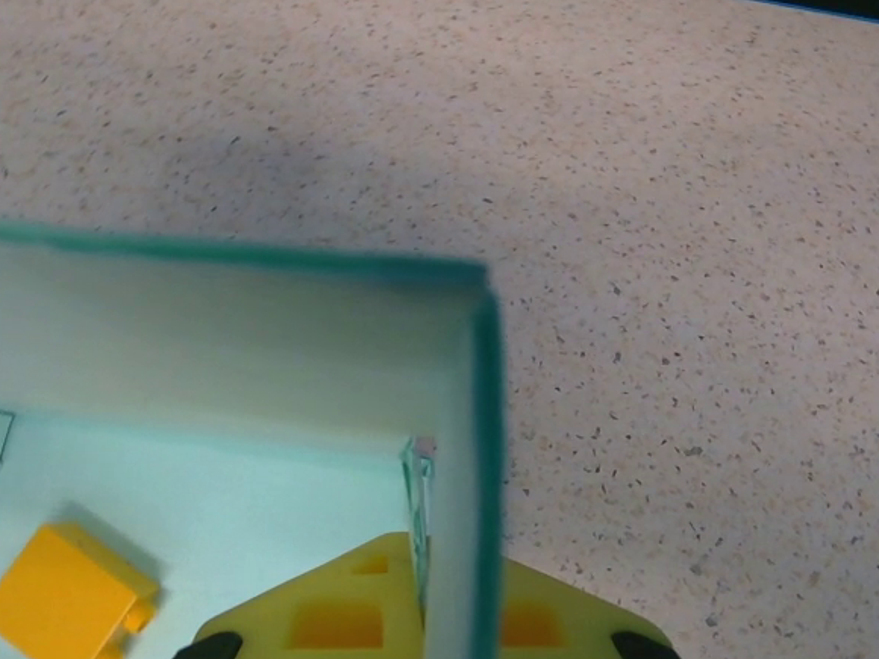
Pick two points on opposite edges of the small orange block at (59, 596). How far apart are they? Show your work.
Actual size ≈ 4.1 cm
Endpoints: (13, 562), (122, 642)
Apparent size = √((122 - 13)² + (642 - 562)²) = 135 px
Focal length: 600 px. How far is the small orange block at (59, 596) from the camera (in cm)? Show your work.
Distance from the camera = focal length · actual size / apparent size = 600 · 4.1 / 135 = 18.2 cm
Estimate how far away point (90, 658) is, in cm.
16.7
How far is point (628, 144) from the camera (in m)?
0.295
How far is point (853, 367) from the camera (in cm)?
25.0
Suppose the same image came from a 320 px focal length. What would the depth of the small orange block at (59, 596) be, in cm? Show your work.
Distance from the camera = focal length · actual size / apparent size = 320 · 4.1 / 135 = 9.7 cm
